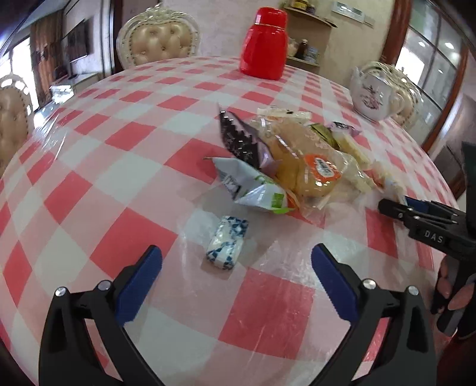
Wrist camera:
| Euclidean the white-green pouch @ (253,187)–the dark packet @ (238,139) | 53 mm. |
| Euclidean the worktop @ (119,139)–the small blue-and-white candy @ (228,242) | 194 mm. |
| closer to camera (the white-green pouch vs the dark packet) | The white-green pouch. |
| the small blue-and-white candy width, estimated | 21 mm. |
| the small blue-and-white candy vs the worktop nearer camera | The small blue-and-white candy. |
